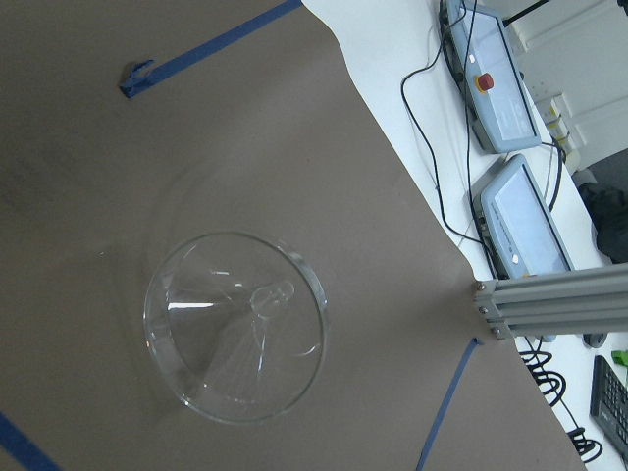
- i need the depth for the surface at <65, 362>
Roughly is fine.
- 25 cm
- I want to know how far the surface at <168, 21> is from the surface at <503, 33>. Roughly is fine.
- 79 cm
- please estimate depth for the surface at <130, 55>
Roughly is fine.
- 32 cm
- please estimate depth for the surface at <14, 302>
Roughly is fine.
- 24 cm
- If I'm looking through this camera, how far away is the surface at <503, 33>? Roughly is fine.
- 91 cm
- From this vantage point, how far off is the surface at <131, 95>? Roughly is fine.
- 31 cm
